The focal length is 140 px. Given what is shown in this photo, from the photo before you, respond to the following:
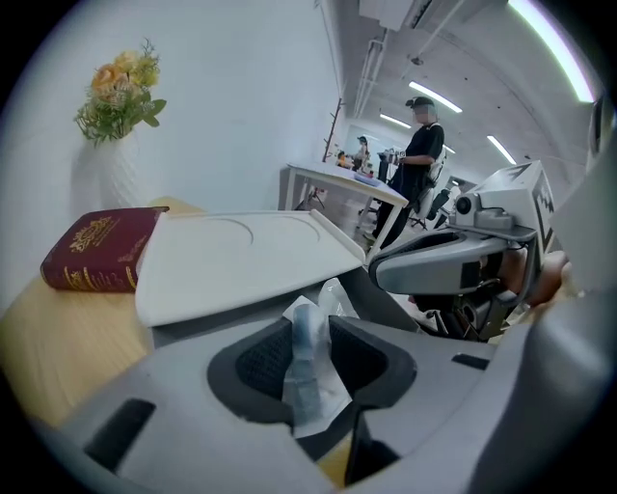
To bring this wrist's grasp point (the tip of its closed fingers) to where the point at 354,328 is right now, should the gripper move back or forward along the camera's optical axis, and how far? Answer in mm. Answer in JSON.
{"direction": "back", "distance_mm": 33}

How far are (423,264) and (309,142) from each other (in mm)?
1745

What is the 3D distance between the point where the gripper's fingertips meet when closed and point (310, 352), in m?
0.030

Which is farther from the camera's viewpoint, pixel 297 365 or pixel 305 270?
pixel 305 270

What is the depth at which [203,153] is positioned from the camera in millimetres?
383

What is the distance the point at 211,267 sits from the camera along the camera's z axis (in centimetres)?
11.5

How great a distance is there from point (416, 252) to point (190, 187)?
0.587 m

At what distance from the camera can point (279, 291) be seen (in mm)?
122

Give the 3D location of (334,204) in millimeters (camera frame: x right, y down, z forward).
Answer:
(552, -871, 2880)

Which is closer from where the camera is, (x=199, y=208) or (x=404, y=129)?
(x=199, y=208)

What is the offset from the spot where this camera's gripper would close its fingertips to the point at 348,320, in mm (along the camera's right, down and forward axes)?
(20, -4, -21)

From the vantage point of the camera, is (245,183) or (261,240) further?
(245,183)

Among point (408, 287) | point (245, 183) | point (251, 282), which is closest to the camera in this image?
point (408, 287)

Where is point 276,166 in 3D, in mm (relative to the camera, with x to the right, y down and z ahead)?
(-217, -567, 943)

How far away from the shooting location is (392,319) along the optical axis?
0.162 meters

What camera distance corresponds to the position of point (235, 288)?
0.357 feet

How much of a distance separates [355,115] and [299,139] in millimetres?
3933

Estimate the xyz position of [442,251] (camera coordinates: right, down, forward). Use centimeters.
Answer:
(9.1, 0.3, 7.7)

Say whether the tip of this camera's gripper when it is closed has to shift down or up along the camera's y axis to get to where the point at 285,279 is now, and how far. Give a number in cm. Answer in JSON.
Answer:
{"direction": "up", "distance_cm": 2.3}

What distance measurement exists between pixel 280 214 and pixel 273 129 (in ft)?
2.686

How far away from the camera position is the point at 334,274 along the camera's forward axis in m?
0.162

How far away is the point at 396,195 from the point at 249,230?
3.949 ft

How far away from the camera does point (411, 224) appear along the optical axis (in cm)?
330.9

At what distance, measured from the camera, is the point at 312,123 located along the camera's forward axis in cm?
124.4

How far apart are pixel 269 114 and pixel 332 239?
84.4cm

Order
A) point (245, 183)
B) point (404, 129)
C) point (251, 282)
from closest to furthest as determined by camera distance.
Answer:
1. point (251, 282)
2. point (245, 183)
3. point (404, 129)

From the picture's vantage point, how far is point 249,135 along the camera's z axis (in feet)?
1.831
